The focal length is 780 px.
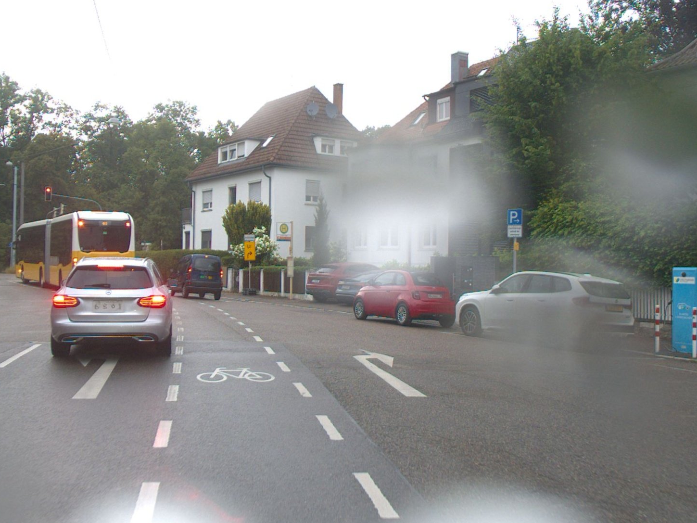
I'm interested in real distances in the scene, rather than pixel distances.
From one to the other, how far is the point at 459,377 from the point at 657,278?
462 inches

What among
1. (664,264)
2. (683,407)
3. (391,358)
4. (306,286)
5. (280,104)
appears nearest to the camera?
(683,407)

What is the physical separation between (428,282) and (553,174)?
573cm

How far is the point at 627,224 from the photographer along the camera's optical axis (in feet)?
66.1

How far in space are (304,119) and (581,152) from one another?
30.8 meters

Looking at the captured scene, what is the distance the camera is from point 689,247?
1892cm

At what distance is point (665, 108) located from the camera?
25403mm

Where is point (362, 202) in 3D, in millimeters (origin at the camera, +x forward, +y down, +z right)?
(42145, -3042, 780)

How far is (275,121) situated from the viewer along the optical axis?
54.1 meters

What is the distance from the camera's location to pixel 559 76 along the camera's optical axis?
24.3 meters

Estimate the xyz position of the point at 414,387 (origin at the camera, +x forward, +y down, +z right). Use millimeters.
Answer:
(9000, 1381, 759)

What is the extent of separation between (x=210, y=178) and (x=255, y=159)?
7.21 m

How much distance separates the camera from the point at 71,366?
10.0m

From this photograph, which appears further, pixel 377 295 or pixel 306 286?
pixel 306 286

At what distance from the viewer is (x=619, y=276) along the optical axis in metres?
16.9

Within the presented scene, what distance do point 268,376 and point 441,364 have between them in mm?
2865

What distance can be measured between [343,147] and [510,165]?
95.1 feet

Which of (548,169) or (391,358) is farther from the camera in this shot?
(548,169)

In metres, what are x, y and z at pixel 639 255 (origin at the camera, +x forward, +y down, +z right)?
(19.92, -0.13, 7.34)

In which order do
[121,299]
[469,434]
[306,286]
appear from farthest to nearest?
[306,286], [121,299], [469,434]

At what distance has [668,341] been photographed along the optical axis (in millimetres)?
17849

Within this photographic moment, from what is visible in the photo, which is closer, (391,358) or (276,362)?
(276,362)

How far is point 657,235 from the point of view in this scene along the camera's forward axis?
1948 centimetres
